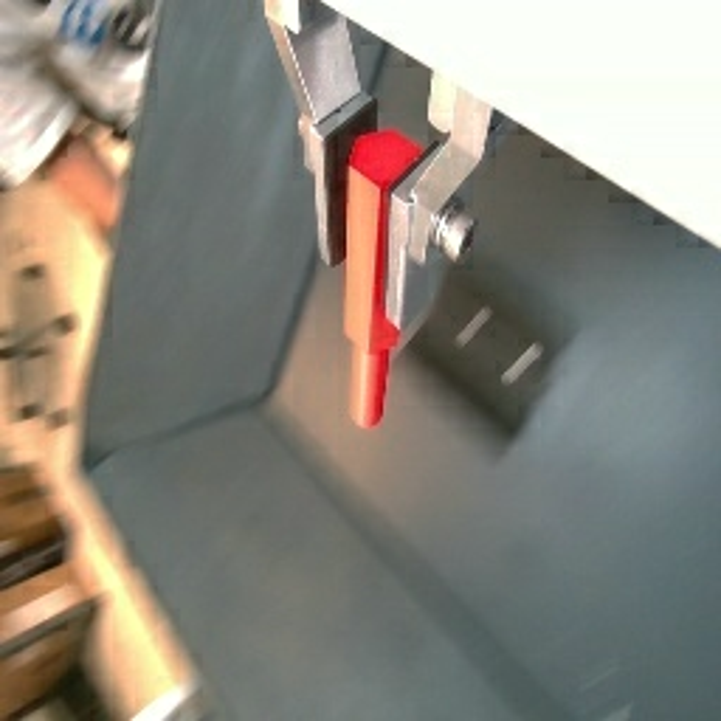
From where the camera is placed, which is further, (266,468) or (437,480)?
(266,468)

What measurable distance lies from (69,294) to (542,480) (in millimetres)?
2199

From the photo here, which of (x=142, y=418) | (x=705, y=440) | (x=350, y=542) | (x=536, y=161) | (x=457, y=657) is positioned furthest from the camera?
(x=142, y=418)

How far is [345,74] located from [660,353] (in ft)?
1.094

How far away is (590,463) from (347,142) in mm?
338

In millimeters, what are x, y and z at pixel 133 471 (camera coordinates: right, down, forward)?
(-265, 102, 528)

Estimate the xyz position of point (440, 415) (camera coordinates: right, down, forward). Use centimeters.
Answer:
(8.8, 4.2, 43.9)

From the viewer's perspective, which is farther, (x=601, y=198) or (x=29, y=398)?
(x=29, y=398)

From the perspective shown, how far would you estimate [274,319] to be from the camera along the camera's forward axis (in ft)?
1.732

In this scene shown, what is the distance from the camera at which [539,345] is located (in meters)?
0.387

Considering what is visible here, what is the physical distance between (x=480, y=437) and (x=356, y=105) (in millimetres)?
335

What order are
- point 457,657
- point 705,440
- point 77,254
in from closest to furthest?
point 705,440 < point 457,657 < point 77,254

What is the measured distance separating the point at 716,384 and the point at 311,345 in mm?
376

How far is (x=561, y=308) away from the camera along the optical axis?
378 mm

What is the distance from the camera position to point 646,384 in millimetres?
348

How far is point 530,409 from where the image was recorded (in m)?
0.394

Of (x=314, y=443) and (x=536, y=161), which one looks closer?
(x=536, y=161)

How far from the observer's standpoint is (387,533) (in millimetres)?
475

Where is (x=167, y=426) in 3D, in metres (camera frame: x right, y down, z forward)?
(-0.229, 0.062, 0.543)

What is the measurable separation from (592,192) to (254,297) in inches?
13.83

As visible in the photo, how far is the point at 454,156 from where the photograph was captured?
0.101 m

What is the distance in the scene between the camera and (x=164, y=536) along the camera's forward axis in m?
0.494

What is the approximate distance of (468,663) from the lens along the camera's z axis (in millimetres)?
427
